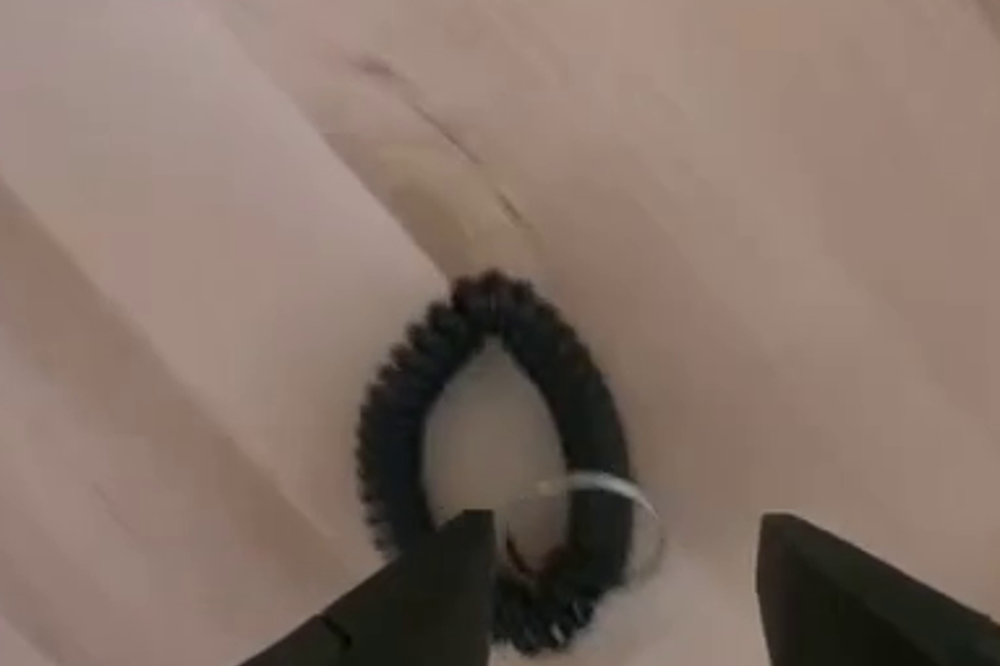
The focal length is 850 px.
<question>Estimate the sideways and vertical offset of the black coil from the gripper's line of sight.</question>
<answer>You'd go 2.0 centimetres to the left and 2.3 centimetres up.</answer>
